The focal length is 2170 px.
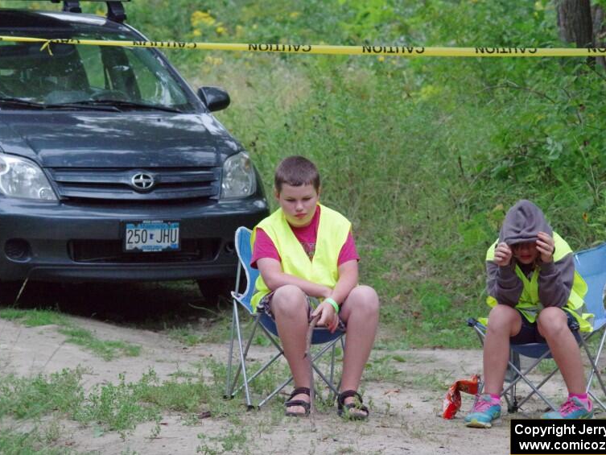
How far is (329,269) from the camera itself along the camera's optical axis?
31.5 ft

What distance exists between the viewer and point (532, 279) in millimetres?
9193

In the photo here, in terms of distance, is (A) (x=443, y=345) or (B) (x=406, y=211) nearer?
(A) (x=443, y=345)

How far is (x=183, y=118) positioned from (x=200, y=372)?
356cm

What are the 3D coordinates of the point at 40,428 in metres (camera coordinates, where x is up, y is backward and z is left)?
(-0.79, -8.53, 1.03)

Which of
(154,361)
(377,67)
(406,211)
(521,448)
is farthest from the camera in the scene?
(377,67)

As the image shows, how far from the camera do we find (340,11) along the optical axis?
1247 inches

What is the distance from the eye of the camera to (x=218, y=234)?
1293 cm

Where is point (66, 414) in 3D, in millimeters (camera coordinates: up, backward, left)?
(-775, -9004, 982)

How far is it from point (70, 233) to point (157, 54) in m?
3.47

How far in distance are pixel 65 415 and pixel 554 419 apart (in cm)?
202

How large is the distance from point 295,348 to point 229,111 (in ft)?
40.5

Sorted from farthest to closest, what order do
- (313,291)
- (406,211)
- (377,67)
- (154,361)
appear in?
(377,67)
(406,211)
(154,361)
(313,291)

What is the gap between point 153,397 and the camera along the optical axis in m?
9.48

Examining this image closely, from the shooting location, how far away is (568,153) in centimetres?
1532

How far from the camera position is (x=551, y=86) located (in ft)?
51.4

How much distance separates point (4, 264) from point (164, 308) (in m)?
2.47

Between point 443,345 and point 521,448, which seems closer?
point 521,448

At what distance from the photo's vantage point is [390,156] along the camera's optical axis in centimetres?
1753

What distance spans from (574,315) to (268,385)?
1.79m

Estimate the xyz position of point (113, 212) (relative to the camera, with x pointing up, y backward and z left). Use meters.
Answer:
(0.09, -12.44, 1.08)

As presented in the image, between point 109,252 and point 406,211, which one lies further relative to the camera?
point 406,211

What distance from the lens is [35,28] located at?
1456 centimetres
